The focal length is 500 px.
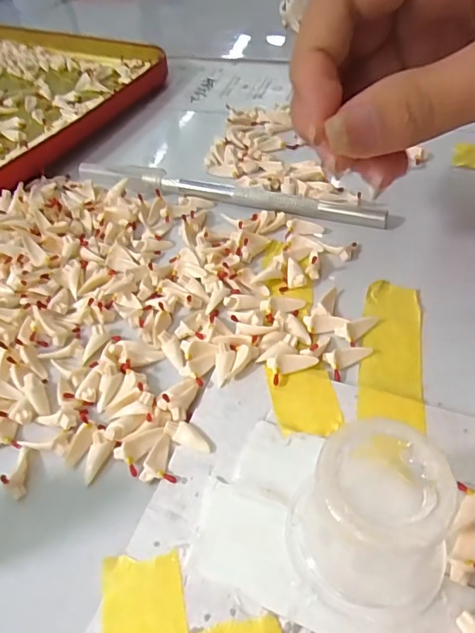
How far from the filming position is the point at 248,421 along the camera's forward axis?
0.152 meters

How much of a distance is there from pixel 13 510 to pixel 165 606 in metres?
0.054

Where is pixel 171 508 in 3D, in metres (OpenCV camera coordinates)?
(-0.018, 0.053, 0.137)

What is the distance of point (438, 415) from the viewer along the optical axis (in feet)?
0.491

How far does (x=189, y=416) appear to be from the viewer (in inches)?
6.22

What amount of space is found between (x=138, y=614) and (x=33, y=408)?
0.073 m

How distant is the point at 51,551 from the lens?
5.25 inches

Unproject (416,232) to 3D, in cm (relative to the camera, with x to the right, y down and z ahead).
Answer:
(7.6, -3.6, 21.1)

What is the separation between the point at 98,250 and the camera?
21.2 cm

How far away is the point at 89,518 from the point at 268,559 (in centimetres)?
5.2

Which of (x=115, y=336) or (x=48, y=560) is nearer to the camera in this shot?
(x=48, y=560)

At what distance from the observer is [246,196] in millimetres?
227

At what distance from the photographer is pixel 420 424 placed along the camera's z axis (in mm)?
147

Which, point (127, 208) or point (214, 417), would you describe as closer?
point (214, 417)

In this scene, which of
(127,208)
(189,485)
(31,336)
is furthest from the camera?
(127,208)

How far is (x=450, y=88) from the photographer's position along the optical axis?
0.136 m

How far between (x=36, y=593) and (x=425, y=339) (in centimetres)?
13.9

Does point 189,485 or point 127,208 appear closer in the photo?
point 189,485

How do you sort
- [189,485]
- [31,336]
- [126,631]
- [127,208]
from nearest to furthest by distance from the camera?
[126,631], [189,485], [31,336], [127,208]

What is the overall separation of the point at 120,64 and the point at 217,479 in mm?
308

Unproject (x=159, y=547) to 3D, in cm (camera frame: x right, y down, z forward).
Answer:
(-2.0, 6.0, 13.0)

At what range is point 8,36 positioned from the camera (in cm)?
38.5

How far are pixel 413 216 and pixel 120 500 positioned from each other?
0.538 feet
